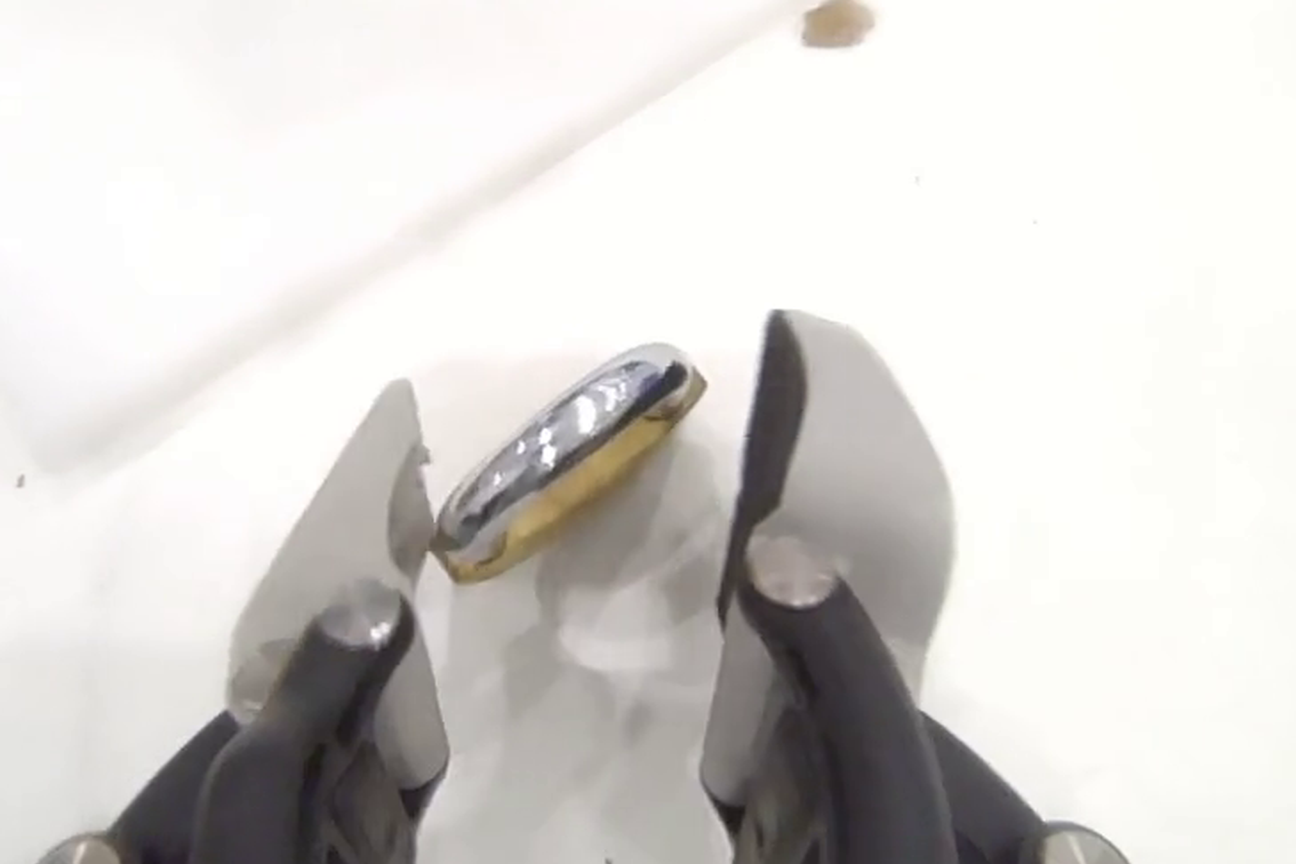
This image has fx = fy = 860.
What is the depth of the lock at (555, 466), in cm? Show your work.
Physical size ≈ 4.1 cm
Edges: (440, 560), (687, 360)
Size in pixels = √((687 - 440)² + (560 - 360)²) = 318 px
Depth = focal length · physical size / size in pixels = 860 · 4.1 / 318 = 11.1 cm
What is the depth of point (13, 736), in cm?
14.4
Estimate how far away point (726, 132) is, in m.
0.162
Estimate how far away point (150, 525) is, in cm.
15.0
